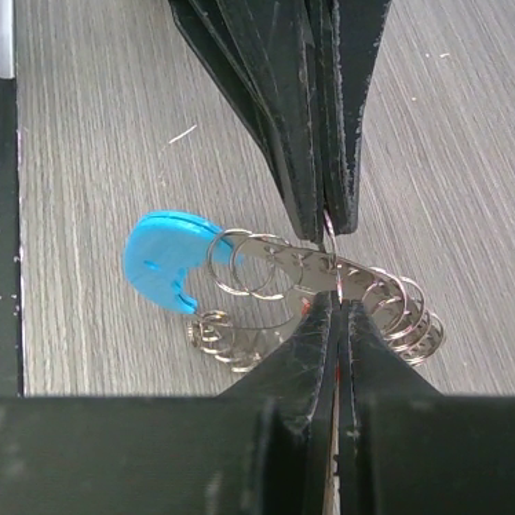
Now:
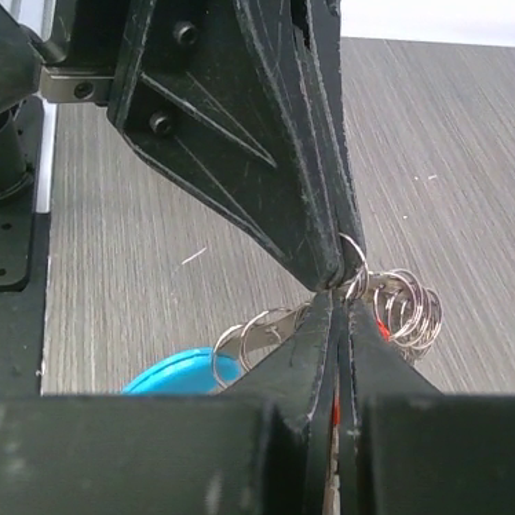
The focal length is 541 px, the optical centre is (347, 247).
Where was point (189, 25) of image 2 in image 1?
moved
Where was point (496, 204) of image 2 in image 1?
[512, 88]
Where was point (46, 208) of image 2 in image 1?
[9, 73]
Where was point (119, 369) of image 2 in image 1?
[105, 256]
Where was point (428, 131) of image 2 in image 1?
[442, 1]
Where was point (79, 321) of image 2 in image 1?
[57, 204]
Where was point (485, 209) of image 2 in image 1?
[500, 94]
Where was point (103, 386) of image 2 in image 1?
[89, 274]
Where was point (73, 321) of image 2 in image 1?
[51, 203]
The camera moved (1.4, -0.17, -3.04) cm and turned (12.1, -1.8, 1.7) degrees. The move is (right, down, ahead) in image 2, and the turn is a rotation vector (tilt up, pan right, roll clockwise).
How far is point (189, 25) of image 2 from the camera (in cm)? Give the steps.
Same point in image 1: it moved, so can't triangulate
Depth ≈ 14.9 cm
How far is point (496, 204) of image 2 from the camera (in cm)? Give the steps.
Same point in image 1: (512, 88)
Lens distortion: small
Corrected for the turn = (512, 88) rotated by (-12.1, 1.8, -1.7) degrees = (521, 201)
Shift in x = 521 - 496 = 25 px
Pixels from centre = 521 - 347 = 174 px
Depth = (focal length * move right - pixels from centre * move ahead) / shift = (541 * 1.4 - 174 * (-3.04)) / 25 = (757.4 - (-528.96)) / 25 = 1286.36 / 25 = 51.5 cm
